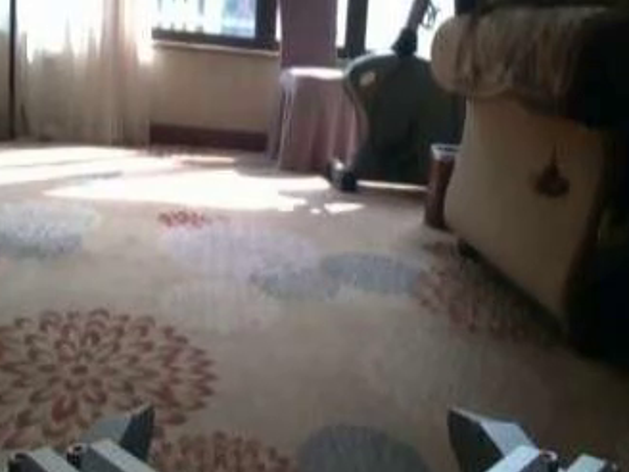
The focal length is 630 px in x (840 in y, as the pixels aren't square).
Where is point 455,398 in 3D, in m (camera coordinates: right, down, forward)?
(0.308, 0.267, 1.404)

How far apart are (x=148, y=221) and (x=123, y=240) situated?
0.253 meters

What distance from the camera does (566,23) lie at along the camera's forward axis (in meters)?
1.595

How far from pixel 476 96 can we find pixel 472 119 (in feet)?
1.077

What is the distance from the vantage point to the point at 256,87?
3.963m

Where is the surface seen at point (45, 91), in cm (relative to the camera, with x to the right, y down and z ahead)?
(-161.0, -65.0, 358.3)

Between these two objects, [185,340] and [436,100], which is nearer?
[185,340]

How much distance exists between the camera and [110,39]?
11.808ft

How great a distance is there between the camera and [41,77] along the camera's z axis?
357.2 cm

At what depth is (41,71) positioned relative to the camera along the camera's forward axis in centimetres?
356.7

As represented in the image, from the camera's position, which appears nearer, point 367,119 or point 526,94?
point 526,94

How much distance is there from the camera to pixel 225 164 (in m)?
3.458

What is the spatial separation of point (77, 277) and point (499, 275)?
4.613 feet

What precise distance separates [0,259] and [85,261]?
0.240 meters

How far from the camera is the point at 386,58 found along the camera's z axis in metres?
3.227

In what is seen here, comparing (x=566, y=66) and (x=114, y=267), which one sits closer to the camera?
(x=566, y=66)

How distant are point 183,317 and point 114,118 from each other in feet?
7.688

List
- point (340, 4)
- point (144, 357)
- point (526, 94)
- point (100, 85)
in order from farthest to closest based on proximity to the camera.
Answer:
point (340, 4) > point (100, 85) > point (526, 94) > point (144, 357)

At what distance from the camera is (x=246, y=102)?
13.002 ft

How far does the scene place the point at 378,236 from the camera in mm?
2470

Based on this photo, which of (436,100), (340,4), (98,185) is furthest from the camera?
(340,4)

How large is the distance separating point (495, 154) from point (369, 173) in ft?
4.051

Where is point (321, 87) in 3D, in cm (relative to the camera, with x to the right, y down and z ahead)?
(3.0, -63.2, 350.6)
